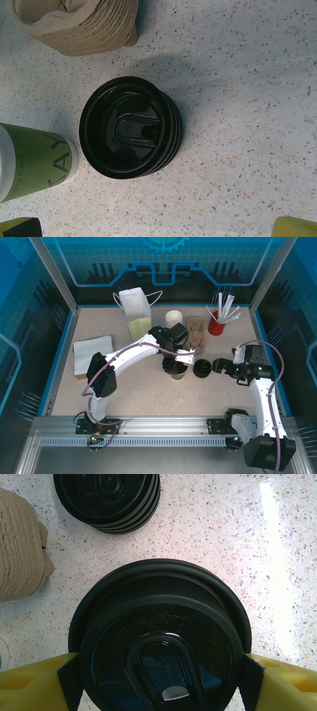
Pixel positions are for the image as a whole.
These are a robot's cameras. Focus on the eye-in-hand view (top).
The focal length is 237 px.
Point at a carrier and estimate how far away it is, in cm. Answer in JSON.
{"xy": [78, 21], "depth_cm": 17.9}
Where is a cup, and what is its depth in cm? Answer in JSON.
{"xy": [23, 169], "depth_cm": 21.3}
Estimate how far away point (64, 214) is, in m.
0.303
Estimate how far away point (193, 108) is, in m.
0.237
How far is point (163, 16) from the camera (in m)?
0.253
